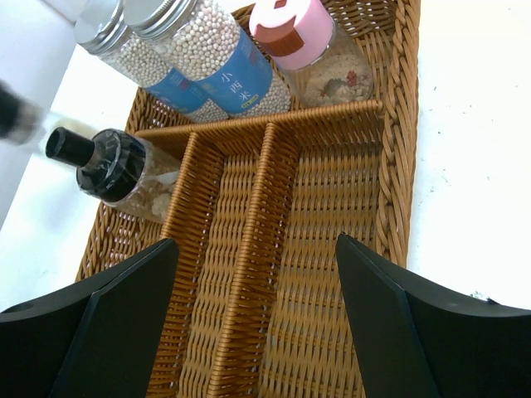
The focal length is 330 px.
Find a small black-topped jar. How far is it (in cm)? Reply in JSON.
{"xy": [128, 173], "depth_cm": 25.5}
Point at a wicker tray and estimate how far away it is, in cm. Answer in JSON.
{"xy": [270, 186], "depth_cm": 25.1}
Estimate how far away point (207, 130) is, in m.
0.291
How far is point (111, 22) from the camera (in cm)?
23.6
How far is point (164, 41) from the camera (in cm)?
21.7
